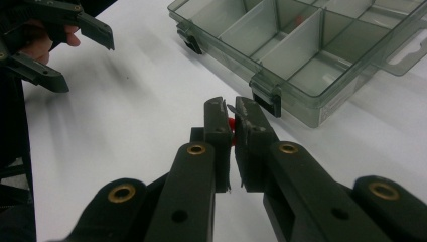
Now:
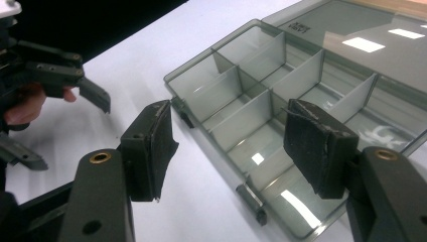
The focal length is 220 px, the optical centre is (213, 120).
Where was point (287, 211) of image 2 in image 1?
hidden
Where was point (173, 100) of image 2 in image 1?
[180, 25]
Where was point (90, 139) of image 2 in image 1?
[102, 85]
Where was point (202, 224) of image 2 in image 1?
hidden
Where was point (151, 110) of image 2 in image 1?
on the gripper
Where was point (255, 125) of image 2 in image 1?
[263, 38]
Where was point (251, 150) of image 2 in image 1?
hidden
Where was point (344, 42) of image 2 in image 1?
out of view
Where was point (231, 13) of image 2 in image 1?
out of view
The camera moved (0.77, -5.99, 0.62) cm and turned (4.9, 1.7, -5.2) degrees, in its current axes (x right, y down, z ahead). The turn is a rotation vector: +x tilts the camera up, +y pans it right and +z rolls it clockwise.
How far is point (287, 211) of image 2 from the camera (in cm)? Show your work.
Same point in image 1: hidden, so can't triangulate
Depth by eye ≈ 16.5 cm
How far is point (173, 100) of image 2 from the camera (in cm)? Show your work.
Same point in image 1: (180, 25)
Lens distortion: small
Without the rotation = (180, 25) rotated by (-4.9, -1.7, 5.2) degrees = (182, 43)
Parallax in y = 43 − 100 = -57 px
Pixels from centre = 43 − 120 = -77 px
Depth = (focal length × move down − pixels from centre × move ahead) / parallax = (220 × (-5.99) − (-77) × 0.62) / (-57) = (-1317.8 − (-47.74)) / (-57) = -1270.06 / (-57) = 22.3 cm
